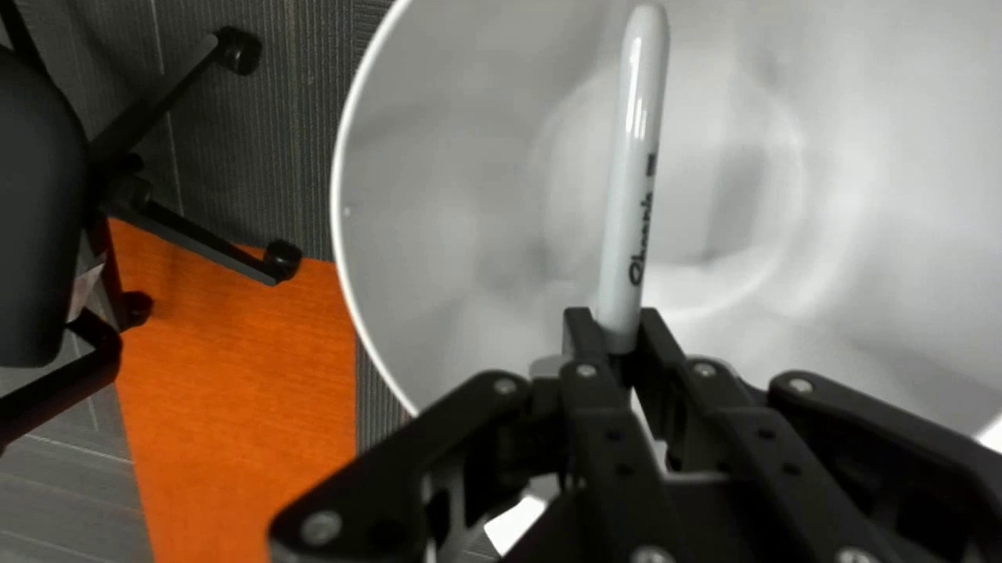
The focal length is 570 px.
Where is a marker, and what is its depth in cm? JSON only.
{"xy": [635, 179], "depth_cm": 14.3}
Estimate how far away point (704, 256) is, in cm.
19.4
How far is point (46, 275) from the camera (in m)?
0.664
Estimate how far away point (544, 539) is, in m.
0.084
